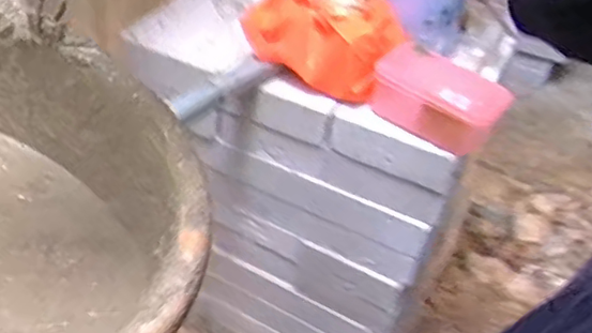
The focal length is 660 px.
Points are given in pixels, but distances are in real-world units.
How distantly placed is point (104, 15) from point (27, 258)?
1.86m

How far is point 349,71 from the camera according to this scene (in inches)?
38.53

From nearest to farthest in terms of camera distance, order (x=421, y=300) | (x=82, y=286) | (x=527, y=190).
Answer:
(x=82, y=286)
(x=421, y=300)
(x=527, y=190)

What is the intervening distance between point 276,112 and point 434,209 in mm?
285

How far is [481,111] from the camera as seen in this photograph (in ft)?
3.03

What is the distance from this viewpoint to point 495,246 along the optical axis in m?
1.96

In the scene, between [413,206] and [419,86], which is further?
[413,206]

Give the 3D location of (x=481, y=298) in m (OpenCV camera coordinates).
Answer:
(0.496, 0.353, 1.800)

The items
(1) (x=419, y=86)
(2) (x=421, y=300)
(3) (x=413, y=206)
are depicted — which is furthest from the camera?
(2) (x=421, y=300)

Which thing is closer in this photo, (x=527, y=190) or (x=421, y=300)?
(x=421, y=300)

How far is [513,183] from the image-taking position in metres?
2.12

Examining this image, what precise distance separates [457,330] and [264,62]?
983 millimetres

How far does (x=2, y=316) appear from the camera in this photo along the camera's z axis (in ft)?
0.98

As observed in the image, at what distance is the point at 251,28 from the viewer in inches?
38.85

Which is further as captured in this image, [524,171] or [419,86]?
[524,171]

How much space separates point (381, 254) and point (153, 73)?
0.49m

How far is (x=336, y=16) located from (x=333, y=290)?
1.629ft

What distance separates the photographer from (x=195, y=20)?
1159 mm

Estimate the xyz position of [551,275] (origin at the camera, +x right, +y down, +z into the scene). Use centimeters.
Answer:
(70.6, 30.1, 186.0)

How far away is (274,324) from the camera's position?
4.417 feet

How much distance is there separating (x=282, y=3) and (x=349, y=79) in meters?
0.16

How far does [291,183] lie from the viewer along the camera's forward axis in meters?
1.11

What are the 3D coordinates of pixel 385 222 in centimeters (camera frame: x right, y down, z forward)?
(14.4, 8.9, 106.6)
